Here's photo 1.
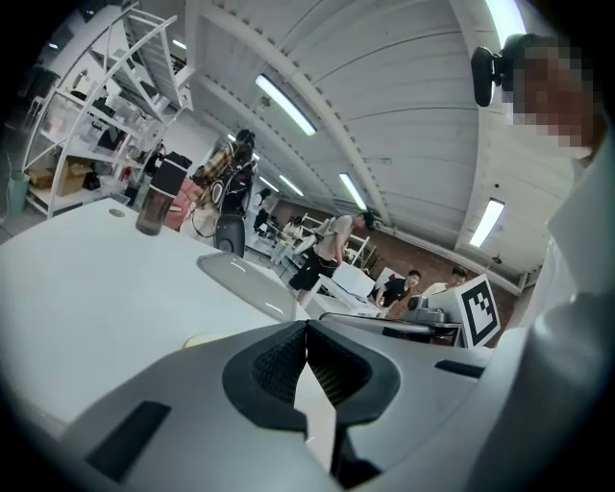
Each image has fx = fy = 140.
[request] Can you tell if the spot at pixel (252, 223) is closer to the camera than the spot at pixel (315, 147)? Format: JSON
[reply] {"answer": false}
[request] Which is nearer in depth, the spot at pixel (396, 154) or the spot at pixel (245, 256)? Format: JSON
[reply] {"answer": "spot at pixel (396, 154)"}
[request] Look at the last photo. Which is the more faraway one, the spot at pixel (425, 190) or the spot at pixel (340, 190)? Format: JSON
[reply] {"answer": "spot at pixel (340, 190)"}
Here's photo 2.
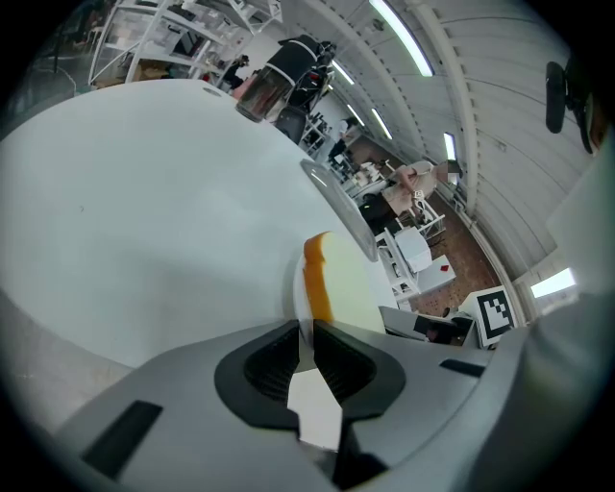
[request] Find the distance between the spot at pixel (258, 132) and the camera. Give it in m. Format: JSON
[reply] {"answer_m": 0.29}
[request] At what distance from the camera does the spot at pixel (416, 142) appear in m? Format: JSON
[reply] {"answer_m": 3.02}
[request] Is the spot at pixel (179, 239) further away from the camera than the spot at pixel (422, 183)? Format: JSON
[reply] {"answer": false}
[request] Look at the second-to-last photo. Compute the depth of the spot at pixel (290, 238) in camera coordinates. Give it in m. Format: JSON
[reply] {"answer_m": 3.49}
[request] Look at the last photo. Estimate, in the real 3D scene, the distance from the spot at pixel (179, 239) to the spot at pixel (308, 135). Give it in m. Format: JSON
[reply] {"answer_m": 6.54}
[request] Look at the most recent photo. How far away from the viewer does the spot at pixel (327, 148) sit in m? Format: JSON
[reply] {"answer_m": 2.96}
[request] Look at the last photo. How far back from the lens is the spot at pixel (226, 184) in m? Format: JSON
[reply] {"answer_m": 0.15}
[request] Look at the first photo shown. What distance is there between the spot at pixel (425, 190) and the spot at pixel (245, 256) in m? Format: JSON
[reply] {"answer_m": 3.89}
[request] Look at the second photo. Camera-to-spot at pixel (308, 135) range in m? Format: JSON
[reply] {"answer_m": 4.94}
